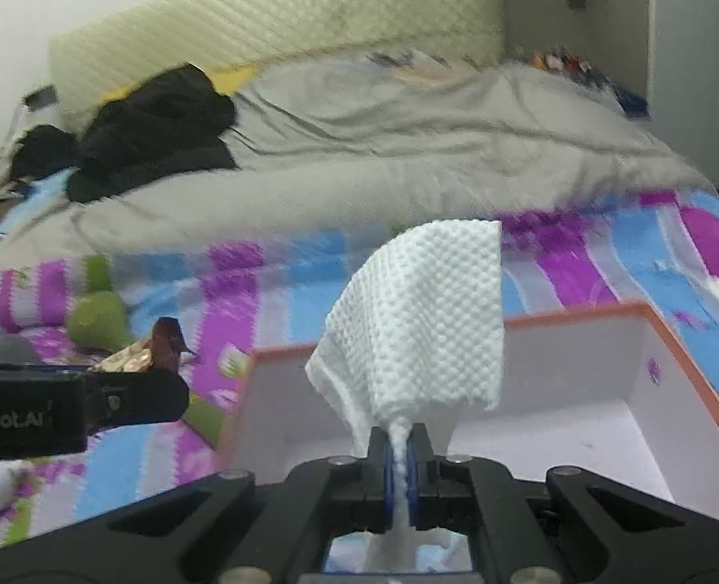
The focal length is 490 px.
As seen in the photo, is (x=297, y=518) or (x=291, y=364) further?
(x=291, y=364)

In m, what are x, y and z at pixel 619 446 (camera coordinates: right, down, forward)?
(0.230, 0.136, 0.382)

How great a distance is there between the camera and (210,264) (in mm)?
687

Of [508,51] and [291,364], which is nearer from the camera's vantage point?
[291,364]

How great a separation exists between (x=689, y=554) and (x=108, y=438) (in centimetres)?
56.3

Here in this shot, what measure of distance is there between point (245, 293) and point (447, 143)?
45.5 cm

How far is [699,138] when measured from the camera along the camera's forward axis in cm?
162.9

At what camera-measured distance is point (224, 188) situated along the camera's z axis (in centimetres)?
76.3

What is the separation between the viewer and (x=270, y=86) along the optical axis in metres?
1.070

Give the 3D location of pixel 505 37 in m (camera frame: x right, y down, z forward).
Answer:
(0.575, -1.045, 1.768)

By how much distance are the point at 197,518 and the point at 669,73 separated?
6.631ft

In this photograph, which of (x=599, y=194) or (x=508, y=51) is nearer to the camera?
(x=599, y=194)

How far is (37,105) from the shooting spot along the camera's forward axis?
1.728m

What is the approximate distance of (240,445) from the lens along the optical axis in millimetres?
340

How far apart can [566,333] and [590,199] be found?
0.410 m

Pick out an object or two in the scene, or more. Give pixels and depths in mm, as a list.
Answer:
- pouch (151, 351): 178 mm
- white embossed paper towel (418, 334): 143 mm

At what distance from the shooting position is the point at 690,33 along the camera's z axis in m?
1.365

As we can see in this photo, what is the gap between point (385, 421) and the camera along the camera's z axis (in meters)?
0.133
